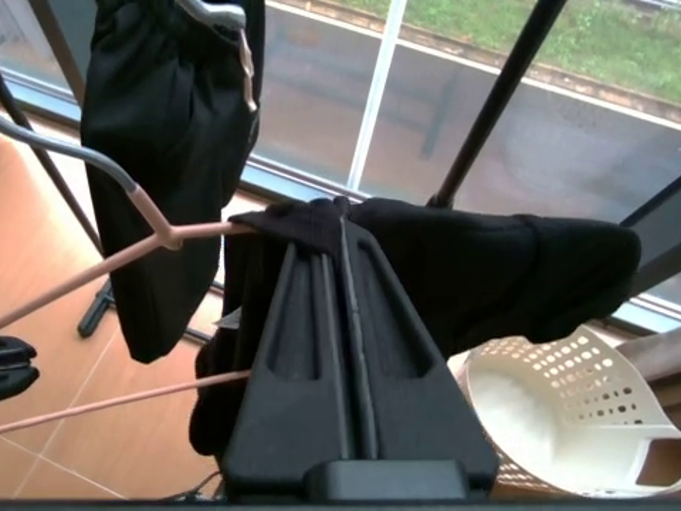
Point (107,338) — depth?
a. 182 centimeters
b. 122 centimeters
b
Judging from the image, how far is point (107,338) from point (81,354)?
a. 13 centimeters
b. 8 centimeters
b
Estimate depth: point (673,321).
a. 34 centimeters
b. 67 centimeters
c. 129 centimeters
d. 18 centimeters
c
